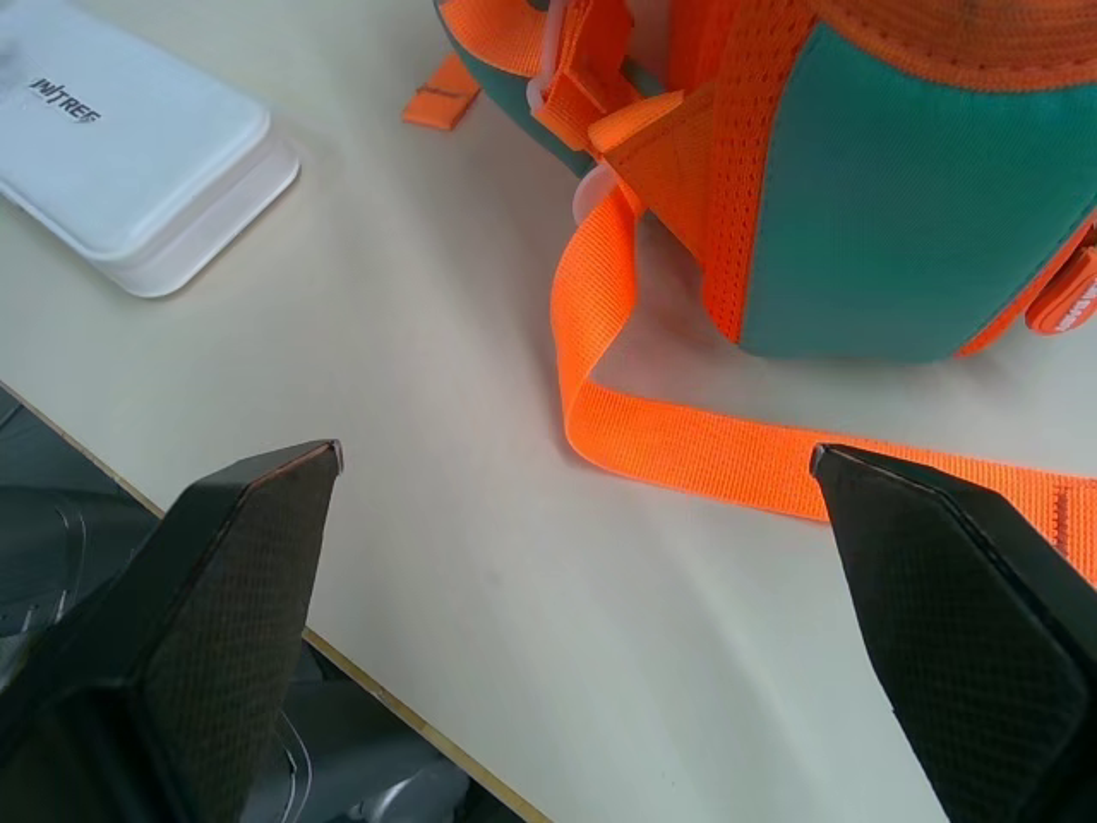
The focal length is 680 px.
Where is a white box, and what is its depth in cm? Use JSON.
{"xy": [129, 146], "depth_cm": 24.3}
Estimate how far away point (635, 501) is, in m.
0.19
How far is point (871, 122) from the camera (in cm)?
10.9
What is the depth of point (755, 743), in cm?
15.8
